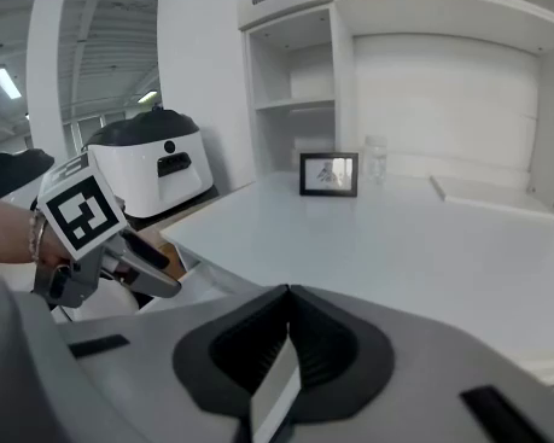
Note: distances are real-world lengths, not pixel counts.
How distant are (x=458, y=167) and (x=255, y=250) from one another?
0.690 metres

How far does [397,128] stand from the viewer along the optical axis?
19.27 inches

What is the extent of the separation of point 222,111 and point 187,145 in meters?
0.296

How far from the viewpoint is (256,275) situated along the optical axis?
0.250 meters

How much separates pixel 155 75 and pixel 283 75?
14.985 feet

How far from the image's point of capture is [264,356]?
93mm

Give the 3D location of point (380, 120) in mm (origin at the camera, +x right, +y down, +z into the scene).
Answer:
(359, -345, 506)

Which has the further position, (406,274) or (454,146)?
(454,146)

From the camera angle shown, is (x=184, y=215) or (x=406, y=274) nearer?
(x=406, y=274)

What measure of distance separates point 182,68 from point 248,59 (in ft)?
2.794

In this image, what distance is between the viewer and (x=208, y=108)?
2.964 ft

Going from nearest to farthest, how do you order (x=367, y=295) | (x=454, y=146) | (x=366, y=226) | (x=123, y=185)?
(x=367, y=295) < (x=366, y=226) < (x=454, y=146) < (x=123, y=185)

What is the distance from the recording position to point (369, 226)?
12.49 inches

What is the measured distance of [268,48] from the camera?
1.481 ft

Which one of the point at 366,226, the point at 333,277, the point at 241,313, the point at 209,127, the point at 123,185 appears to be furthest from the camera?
the point at 209,127

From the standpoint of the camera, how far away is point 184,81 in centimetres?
90.9

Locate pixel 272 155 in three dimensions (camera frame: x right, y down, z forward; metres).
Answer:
(-0.019, -0.237, 0.621)

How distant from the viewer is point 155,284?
7.76 inches

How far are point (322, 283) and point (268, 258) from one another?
0.297ft

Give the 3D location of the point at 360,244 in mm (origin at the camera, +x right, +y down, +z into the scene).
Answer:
(134, 40, 278)

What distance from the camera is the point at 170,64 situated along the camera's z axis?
90.8 cm

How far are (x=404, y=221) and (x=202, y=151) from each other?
0.890 meters

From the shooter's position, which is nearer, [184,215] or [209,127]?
[184,215]
